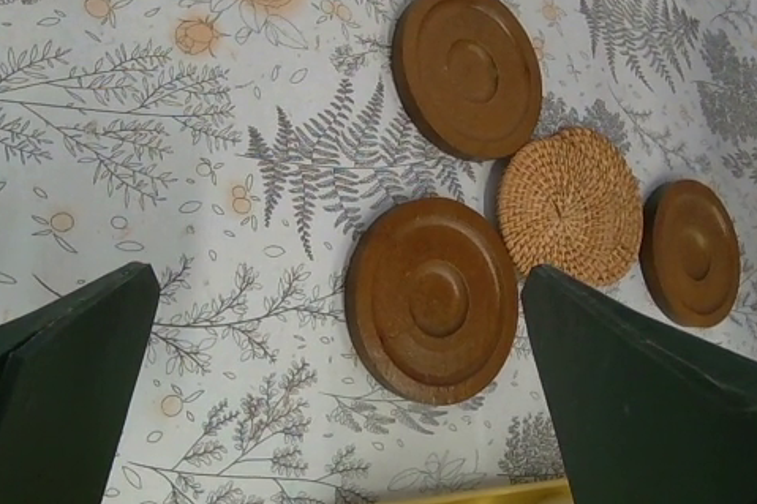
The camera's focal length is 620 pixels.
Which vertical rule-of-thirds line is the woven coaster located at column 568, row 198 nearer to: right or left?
Right.
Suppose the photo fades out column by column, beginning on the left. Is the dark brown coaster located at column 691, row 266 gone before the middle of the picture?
No.
